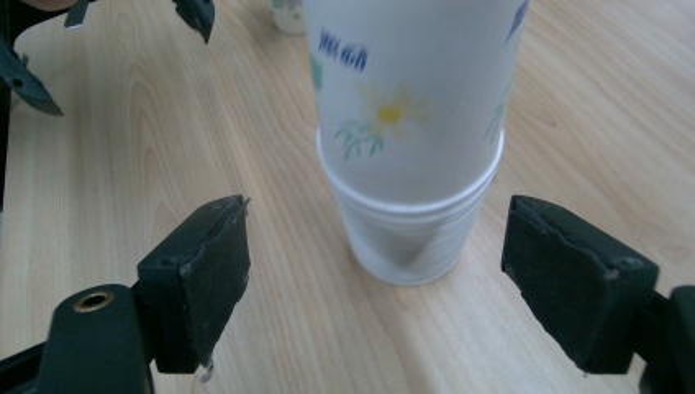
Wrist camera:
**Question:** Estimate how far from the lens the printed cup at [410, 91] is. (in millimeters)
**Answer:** About 94 millimeters.

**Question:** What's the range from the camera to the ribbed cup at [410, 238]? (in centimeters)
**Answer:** About 15.1 centimeters.

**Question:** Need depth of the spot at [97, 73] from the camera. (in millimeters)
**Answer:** About 353 millimeters.

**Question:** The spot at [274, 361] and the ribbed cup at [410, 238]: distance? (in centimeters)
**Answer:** About 11.7 centimeters.

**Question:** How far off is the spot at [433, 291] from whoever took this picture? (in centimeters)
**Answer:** About 21.2 centimeters.

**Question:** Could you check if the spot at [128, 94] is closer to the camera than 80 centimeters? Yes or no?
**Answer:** Yes.

